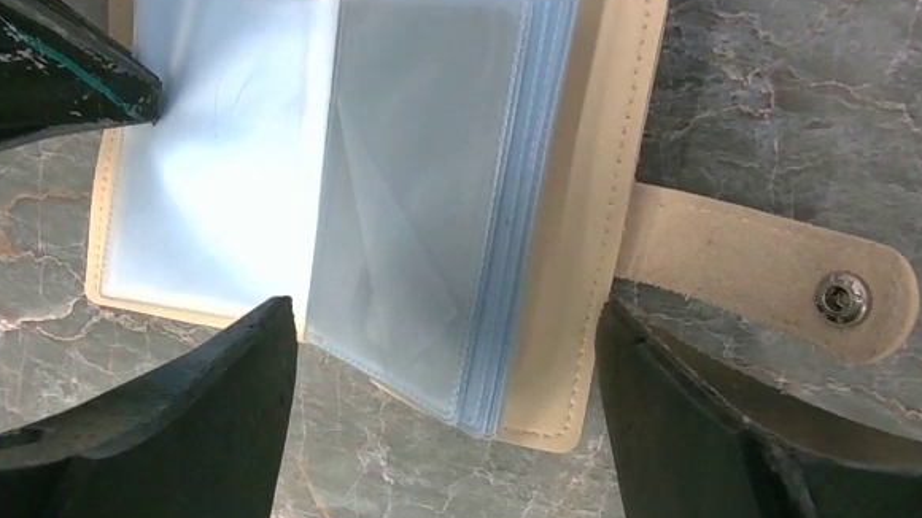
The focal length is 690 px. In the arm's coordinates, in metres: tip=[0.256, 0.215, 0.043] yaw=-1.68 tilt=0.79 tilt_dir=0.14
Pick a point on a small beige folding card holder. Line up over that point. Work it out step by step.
Small beige folding card holder: pixel (711, 237)
Spot straight below the gripper: (448, 307)
Error right in the picture: about 0.057 m
Error up in the picture: about 0.013 m
Picture right, in the arm's axes = (cos(yaw), sin(yaw)) = (cos(-1.68), sin(-1.68)) = (-0.109, -0.994)
Picture up, in the arm's axes = (-sin(yaw), cos(yaw)) = (0.994, -0.109)
Move = error right * picture right + error up * picture up = 0.057 * (-0.109, -0.994) + 0.013 * (0.994, -0.109) = (0.007, -0.058) m
Goal = tip + move = (0.256, 0.215) + (0.007, -0.058) = (0.263, 0.157) m
Length of the move = sqrt(0.007^2 + (-0.058)^2) = 0.058 m
Lined up to begin with (within 0.02 m)? 0.058 >= 0.02, so no
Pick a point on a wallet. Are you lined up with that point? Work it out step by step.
Wallet: pixel (379, 167)
Spot straight below the gripper: (448, 307)
Error right in the picture: about -0.022 m
Error up in the picture: about 0.030 m
Picture right, in the arm's axes = (cos(yaw), sin(yaw)) = (cos(-1.68), sin(-1.68)) = (-0.109, -0.994)
Picture up, in the arm's axes = (-sin(yaw), cos(yaw)) = (0.994, -0.109)
Move = error right * picture right + error up * picture up = -0.022 * (-0.109, -0.994) + 0.030 * (0.994, -0.109) = (0.032, 0.019) m
Goal = tip + move = (0.256, 0.215) + (0.032, 0.019) = (0.288, 0.234) m
Length of the move = sqrt(0.032^2 + 0.019^2) = 0.037 m
Lined up (within 0.02 m)? 0.037 >= 0.02, so no
